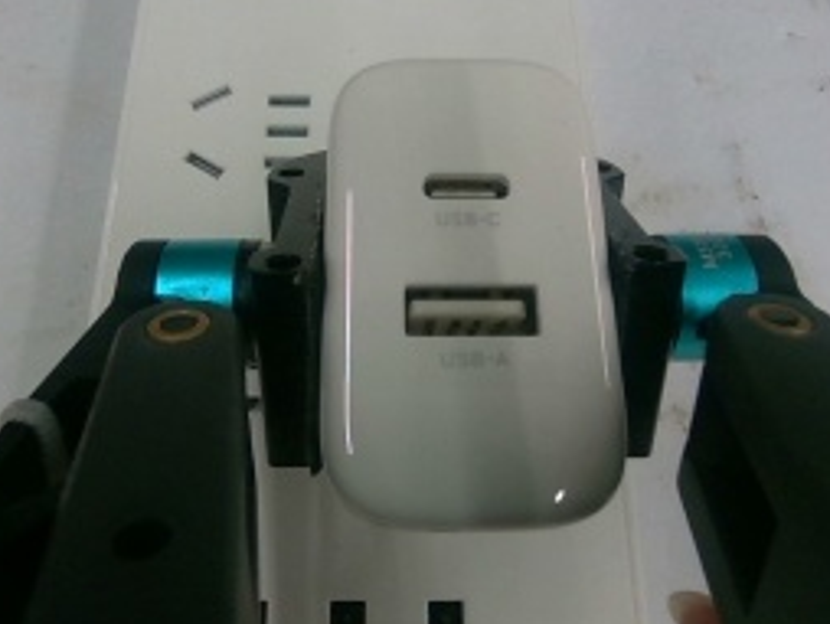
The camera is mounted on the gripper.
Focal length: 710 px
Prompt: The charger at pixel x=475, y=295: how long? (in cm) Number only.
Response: 5.9

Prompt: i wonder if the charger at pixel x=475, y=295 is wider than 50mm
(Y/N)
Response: N

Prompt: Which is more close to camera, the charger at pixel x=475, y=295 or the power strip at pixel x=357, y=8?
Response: charger

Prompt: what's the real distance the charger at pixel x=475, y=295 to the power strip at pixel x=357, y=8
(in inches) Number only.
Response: 2.9

